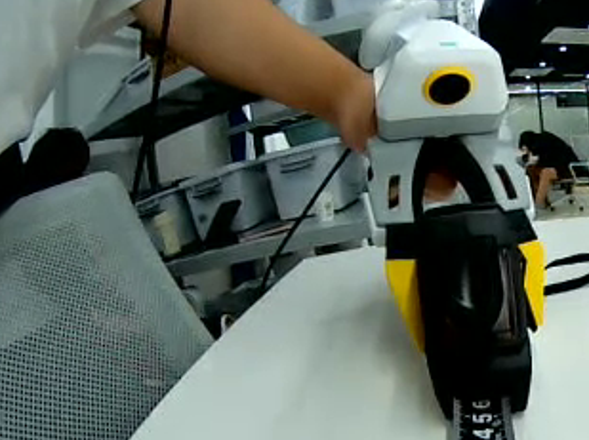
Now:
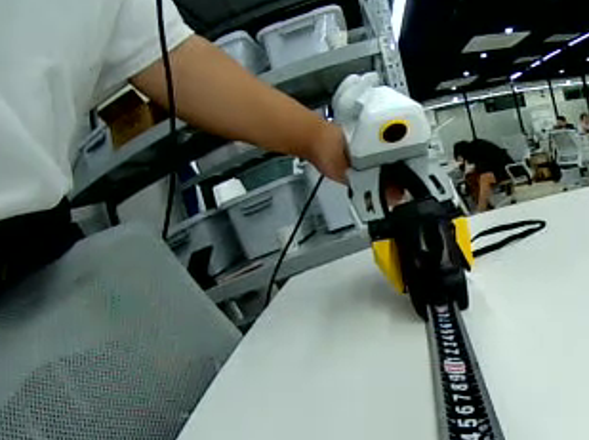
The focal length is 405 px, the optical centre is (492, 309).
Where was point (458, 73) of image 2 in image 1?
[534, 62]
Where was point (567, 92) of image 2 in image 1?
out of view
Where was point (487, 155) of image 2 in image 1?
[552, 149]
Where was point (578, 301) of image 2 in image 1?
out of view
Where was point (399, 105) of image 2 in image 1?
[462, 46]
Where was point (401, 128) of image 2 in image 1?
[460, 83]
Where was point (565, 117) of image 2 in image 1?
out of view
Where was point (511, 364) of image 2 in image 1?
out of view
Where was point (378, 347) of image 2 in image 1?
out of view
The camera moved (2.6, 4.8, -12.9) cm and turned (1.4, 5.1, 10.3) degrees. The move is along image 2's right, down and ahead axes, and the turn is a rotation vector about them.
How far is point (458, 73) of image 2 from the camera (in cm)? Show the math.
Match in image 1: (534, 62)
Lens distortion: too large to triangulate
Depth ≈ 530.1 cm
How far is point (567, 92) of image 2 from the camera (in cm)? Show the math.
Match in image 1: out of view, so can't triangulate
Depth ≈ 539.5 cm
